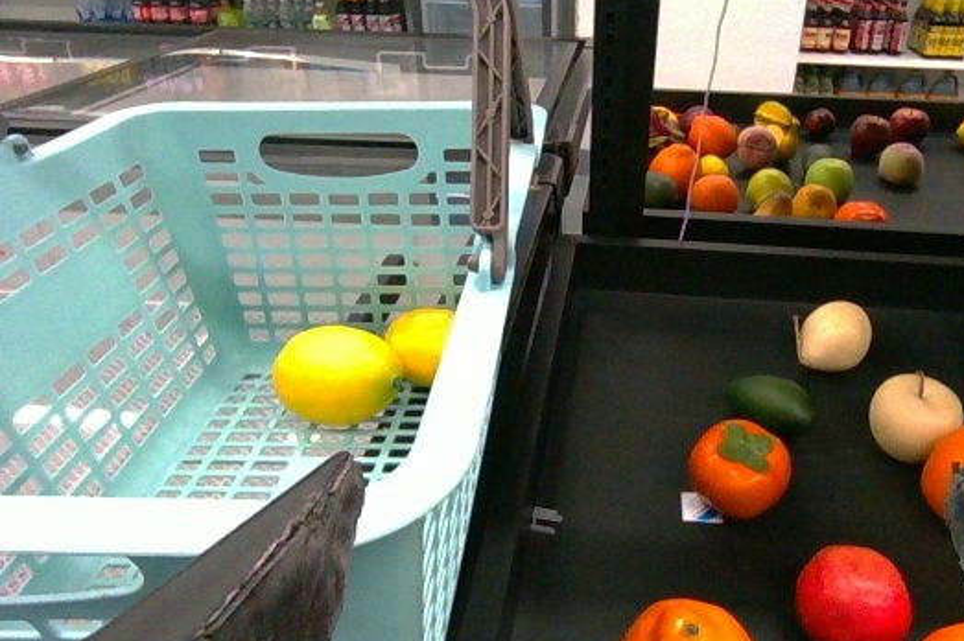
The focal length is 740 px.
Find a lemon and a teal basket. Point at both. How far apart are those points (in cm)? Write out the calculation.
Lemon: at (338, 374), depth ~ 45.2 cm
Teal basket: at (166, 256), depth ~ 48.8 cm
Gap in the image plane ~ 14.9 cm
Depth gap = 48.8 - 45.2 = 3.6 cm
Straight-line distance = sqrt(gap in the image plane**2 + depth gap**2) = sqrt(14.9**2 + 3.6**2) = 15.3 cm
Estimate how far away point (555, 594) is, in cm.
56.7
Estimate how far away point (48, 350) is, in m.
0.380
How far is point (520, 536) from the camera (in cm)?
56.4
